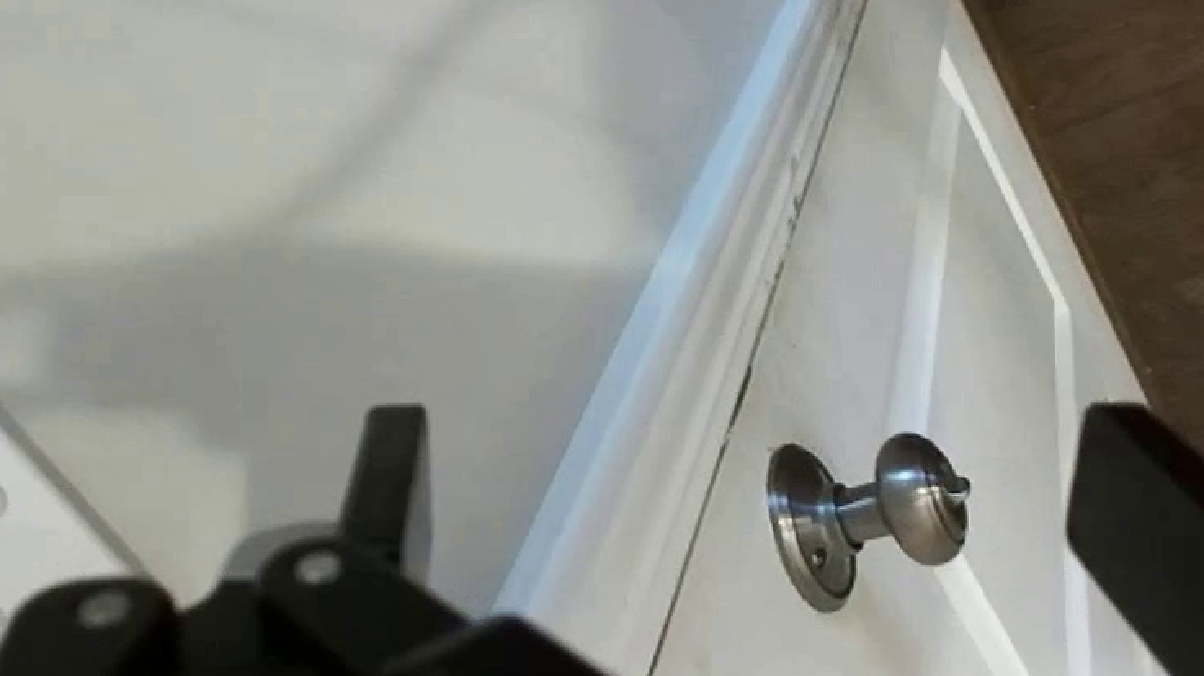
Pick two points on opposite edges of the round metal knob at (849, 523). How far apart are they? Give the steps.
Actual span ≈ 7.3 cm
Edges: (772, 531), (966, 512)
Apparent span = √((966 - 772)² + (531 - 512)²) = 195 px
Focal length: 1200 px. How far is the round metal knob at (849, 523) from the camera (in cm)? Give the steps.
Depth = focal length · actual span / apparent span = 1200 · 7.3 / 195 = 44.9 cm
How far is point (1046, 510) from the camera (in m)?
0.853
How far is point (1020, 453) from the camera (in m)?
0.843
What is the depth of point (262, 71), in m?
0.297
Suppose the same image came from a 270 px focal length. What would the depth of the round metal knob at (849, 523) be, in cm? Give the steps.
Depth = focal length · actual span / apparent span = 270 · 7.3 / 195 = 10.1 cm
